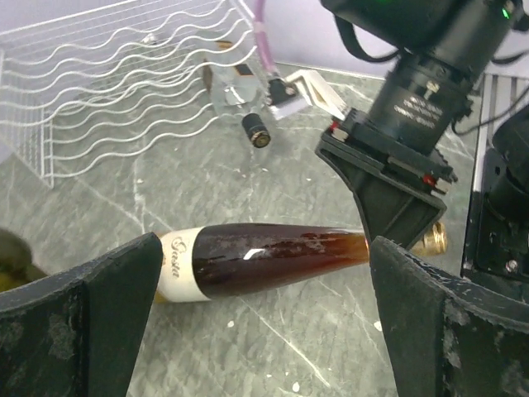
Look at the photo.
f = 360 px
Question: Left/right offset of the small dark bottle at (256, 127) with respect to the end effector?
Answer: Left: 2.8 centimeters

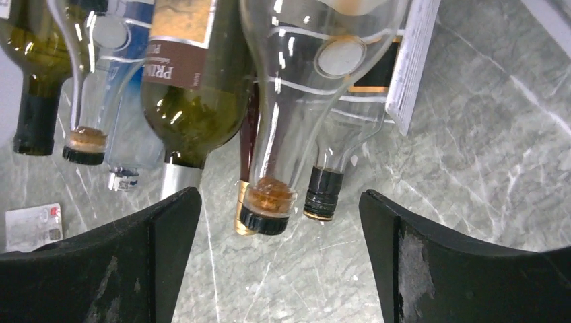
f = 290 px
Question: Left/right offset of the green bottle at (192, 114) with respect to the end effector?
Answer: Left: 5.8 centimeters

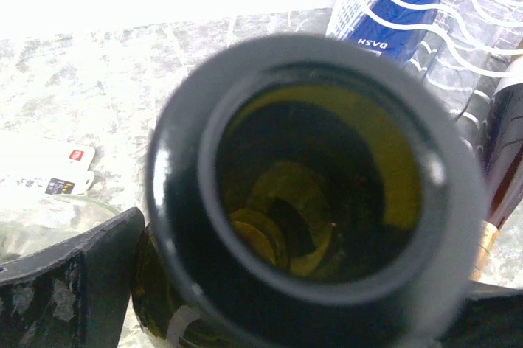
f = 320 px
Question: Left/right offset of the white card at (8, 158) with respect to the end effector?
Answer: Left: 24.2 centimeters

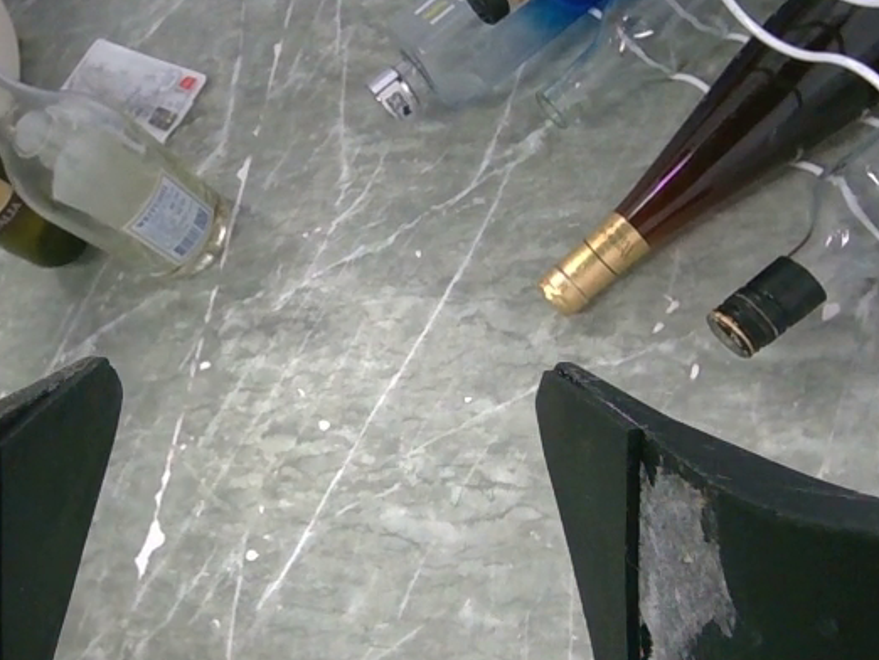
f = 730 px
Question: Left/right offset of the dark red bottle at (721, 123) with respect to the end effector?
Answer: Right: 20.3 centimeters

